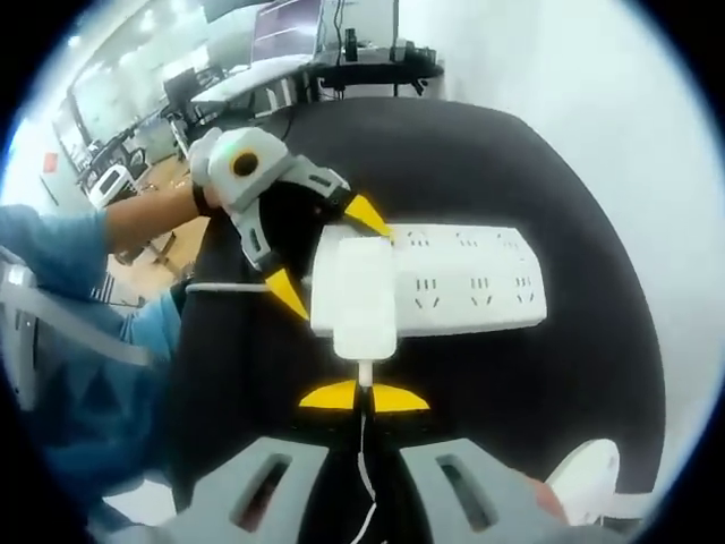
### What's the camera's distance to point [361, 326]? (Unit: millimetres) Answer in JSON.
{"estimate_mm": 105}

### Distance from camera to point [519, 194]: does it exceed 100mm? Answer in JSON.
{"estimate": true}

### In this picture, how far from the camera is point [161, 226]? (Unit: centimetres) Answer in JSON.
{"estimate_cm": 24.5}

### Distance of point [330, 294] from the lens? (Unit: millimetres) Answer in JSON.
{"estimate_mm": 178}

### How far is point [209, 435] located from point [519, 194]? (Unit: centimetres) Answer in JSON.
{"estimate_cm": 47.1}

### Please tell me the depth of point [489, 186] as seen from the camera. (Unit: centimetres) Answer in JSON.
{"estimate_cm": 29.0}

